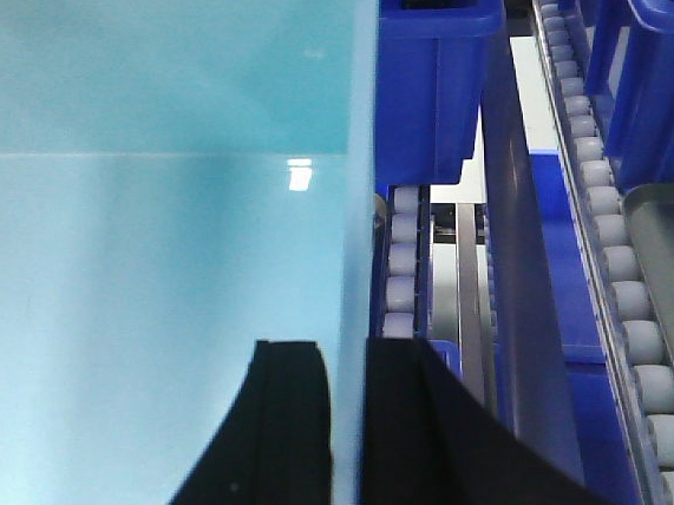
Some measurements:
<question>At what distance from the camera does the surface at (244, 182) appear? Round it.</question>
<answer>The camera is 23 centimeters from the surface at (244, 182).</answer>
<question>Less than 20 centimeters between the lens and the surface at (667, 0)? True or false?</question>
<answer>False</answer>
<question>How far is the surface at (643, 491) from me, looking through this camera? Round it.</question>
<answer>36 centimeters from the camera.</answer>
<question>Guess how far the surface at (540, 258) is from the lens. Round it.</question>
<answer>Estimated at 42 centimeters.</answer>
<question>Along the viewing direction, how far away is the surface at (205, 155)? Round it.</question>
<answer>Roughly 23 centimeters.</answer>
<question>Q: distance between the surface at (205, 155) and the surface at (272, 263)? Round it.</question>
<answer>The distance is about 6 centimeters.</answer>
